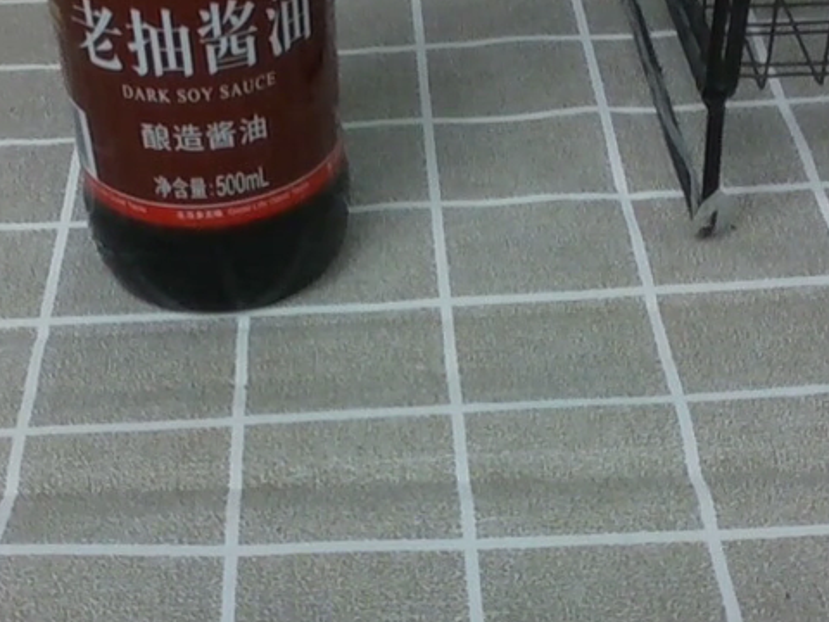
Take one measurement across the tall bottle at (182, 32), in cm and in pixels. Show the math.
Real span: about 5.9 cm
Endpoints: (58, 41), (333, 23)
Span in the image = sqrt((333 - 58)^2 + (41 - 23)^2) = 276 px
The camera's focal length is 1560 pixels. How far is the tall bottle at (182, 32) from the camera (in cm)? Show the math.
Distance = focal length * real span / span in the image = 1560 * 5.9 / 276 = 33.3 cm
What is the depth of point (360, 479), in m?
0.33
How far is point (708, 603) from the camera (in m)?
0.30
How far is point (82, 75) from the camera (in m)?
0.34
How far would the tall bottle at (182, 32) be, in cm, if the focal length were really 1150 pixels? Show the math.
Distance = focal length * real span / span in the image = 1150 * 5.9 / 276 = 24.6 cm
